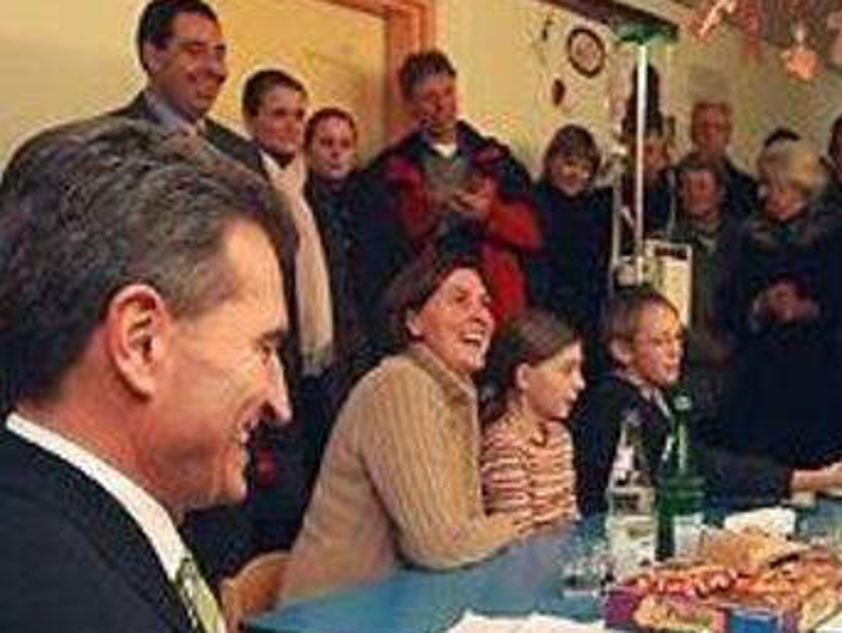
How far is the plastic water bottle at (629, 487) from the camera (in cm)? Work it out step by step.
Edges: (630, 413), (629, 577)
True span ≈ 28.0 cm
Span in pixels = sqrt((630 - 629)^2 + (577 - 413)^2) = 164 px
Focal length ≈ 1390 px
Depth = focal length * true span / span in pixels = 1390 * 28.0 / 164 = 237.3 cm
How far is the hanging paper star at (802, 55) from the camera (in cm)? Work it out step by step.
Edges: (793, 26), (815, 78)
True span ≈ 11.5 cm
Span in pixels = sqrt((815 - 793)^2 + (78 - 26)^2) = 56 px
Depth = focal length * true span / span in pixels = 1390 * 11.5 / 56 = 285.4 cm
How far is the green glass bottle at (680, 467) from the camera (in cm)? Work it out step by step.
Edges: (680, 393), (680, 557)
True span ≈ 28.8 cm
Span in pixels = 557 - 393 = 164 px
Depth = focal length * true span / span in pixels = 1390 * 28.8 / 164 = 244.1 cm
